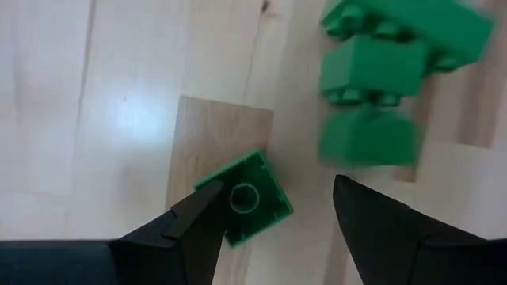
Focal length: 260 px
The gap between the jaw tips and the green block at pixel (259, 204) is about 0.012 metres.
